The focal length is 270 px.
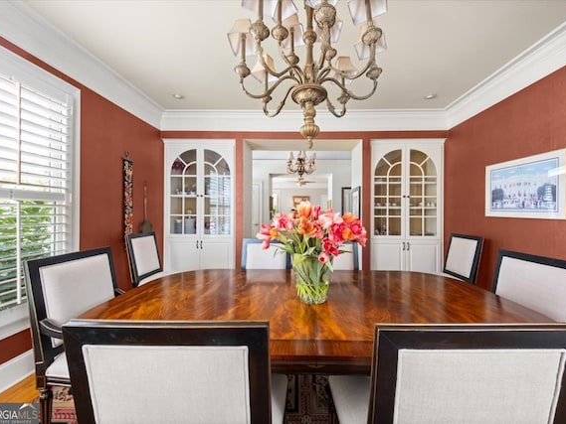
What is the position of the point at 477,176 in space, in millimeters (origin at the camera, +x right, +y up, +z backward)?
(2171, 398, -2872)

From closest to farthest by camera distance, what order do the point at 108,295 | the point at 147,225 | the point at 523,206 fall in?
1. the point at 108,295
2. the point at 523,206
3. the point at 147,225

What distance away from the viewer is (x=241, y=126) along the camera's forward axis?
3.64 m

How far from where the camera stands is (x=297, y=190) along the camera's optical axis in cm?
1056

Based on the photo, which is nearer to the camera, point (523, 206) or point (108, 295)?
point (108, 295)

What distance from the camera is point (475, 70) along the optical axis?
7.96 ft

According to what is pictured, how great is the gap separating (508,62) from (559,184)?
1.16m

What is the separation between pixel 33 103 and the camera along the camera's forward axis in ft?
6.32

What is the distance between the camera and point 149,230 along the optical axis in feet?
11.0

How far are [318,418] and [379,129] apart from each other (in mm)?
3224

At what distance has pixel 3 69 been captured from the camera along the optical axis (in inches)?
68.7

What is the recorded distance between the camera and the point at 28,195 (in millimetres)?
1900

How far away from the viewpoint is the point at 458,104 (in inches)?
123

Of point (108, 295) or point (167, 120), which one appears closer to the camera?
point (108, 295)

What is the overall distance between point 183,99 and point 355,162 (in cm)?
244

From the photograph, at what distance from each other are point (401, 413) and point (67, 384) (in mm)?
1435

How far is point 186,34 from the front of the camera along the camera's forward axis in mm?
2017

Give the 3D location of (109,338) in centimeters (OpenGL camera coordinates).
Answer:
(-37, -27, -59)

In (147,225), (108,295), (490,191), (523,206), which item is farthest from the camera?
(147,225)

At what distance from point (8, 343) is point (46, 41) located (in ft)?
6.94

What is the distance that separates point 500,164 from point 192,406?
3137mm

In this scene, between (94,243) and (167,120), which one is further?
(167,120)

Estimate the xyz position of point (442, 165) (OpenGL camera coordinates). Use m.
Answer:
(2.14, 0.63, -3.48)
